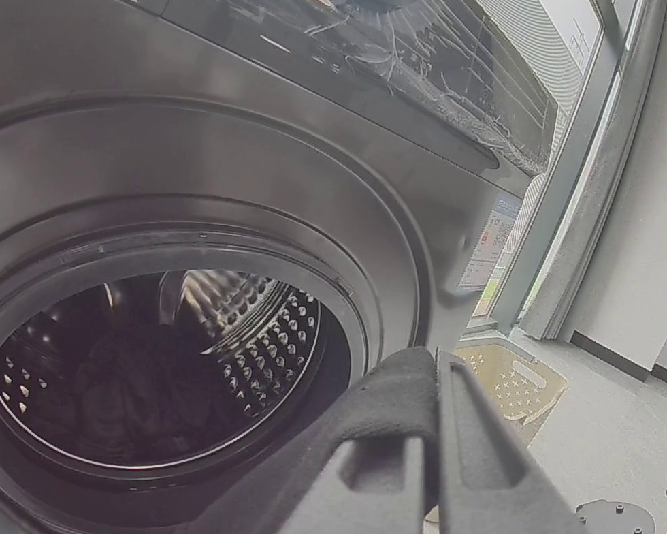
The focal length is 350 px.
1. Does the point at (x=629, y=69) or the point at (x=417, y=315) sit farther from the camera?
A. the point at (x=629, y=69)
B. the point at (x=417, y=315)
A
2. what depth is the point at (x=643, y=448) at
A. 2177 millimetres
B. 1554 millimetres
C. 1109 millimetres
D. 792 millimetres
C
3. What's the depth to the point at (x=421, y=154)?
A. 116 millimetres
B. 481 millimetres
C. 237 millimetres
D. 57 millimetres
C
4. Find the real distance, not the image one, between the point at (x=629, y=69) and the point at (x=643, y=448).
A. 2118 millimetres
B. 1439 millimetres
A
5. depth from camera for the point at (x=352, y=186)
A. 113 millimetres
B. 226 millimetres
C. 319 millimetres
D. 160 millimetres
B
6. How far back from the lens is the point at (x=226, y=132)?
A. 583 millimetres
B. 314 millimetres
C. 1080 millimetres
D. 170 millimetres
D
